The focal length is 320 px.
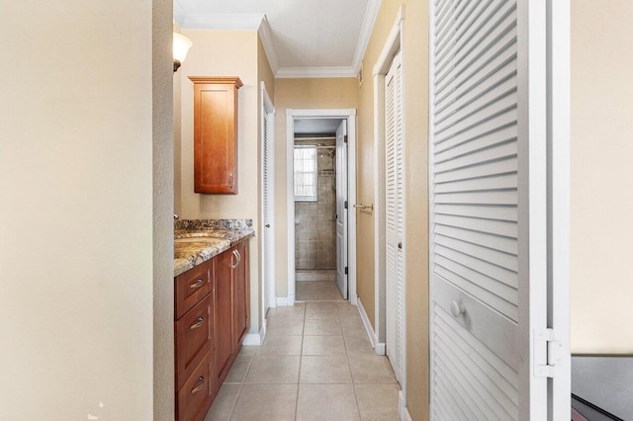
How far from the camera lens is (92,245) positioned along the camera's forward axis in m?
0.73

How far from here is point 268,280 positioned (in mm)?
3562

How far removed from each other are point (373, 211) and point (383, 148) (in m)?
0.51

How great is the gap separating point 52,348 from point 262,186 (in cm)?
225

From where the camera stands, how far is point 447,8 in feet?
3.39

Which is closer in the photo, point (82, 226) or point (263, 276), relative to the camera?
point (82, 226)

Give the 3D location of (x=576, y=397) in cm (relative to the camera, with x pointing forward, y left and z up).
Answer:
(81, -66, -48)

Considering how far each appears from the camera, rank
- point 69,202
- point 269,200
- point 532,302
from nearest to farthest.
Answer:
point 532,302, point 69,202, point 269,200

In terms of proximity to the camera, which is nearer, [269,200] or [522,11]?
[522,11]

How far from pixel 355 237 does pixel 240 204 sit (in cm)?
151

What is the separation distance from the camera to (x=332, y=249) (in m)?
5.21

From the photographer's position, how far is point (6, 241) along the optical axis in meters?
0.70

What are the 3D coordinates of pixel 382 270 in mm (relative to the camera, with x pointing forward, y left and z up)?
(2420, -500, -455)

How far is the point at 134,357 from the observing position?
0.75m

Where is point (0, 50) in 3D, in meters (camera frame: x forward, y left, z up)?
(0.69, 0.68, 0.34)

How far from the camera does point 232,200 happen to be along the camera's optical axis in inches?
104

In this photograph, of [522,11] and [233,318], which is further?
[233,318]

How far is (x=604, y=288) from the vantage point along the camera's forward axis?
2.84ft

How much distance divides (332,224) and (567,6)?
4.72 metres

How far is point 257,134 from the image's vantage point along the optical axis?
269 centimetres

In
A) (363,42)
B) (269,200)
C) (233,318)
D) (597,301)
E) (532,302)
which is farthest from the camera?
(269,200)

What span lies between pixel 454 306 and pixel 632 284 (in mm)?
464

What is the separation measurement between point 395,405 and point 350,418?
0.93 ft
